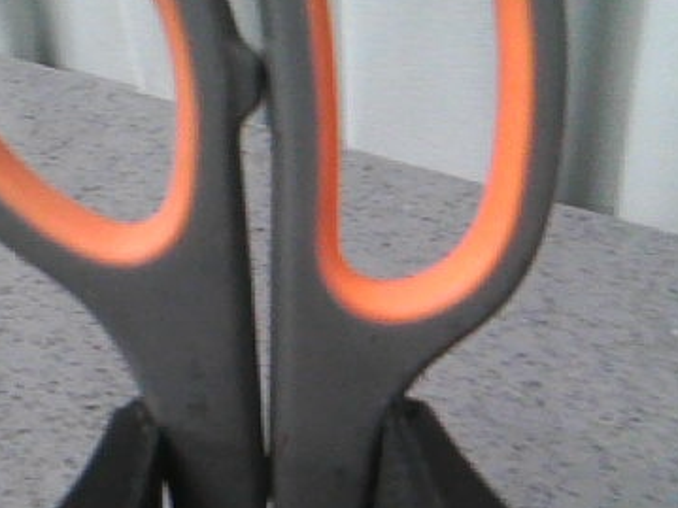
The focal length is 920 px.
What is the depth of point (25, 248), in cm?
10.3
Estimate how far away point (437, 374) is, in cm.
29.7
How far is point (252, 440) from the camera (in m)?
0.11
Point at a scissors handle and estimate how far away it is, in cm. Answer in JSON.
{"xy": [163, 278], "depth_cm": 10.3}
